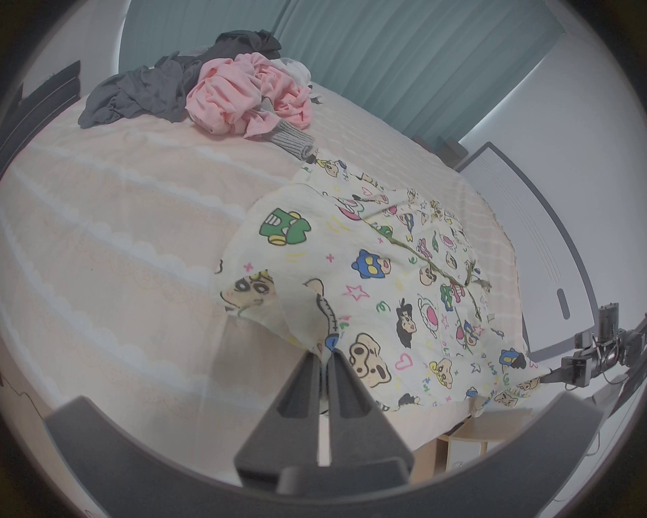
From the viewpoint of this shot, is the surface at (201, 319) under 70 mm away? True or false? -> False.
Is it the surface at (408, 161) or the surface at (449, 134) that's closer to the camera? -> The surface at (408, 161).
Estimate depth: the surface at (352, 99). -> 1045 mm.
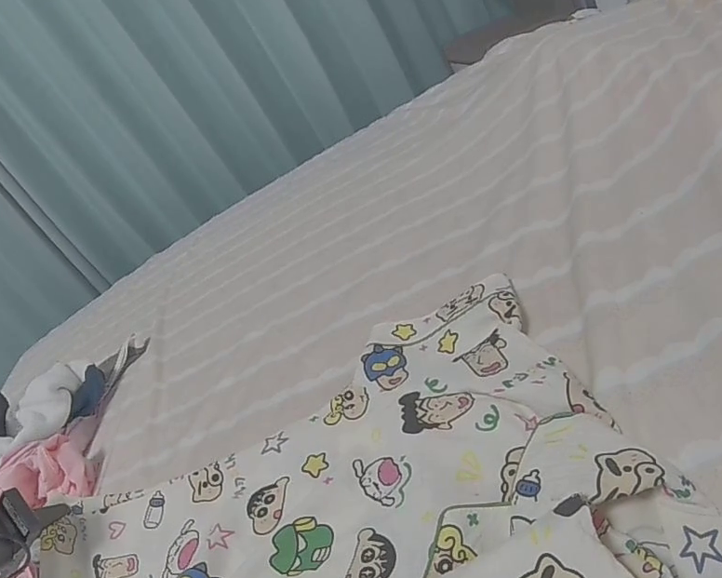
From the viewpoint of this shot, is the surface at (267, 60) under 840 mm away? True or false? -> False.
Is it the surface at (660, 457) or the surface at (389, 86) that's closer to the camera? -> The surface at (660, 457).
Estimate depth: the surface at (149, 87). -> 1383 mm.
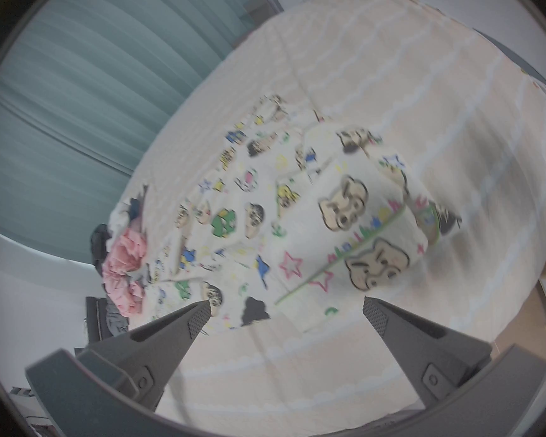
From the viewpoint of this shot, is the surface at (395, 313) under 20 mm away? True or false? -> False.
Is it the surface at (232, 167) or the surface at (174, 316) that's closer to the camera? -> The surface at (174, 316).
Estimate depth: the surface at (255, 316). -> 181 mm.
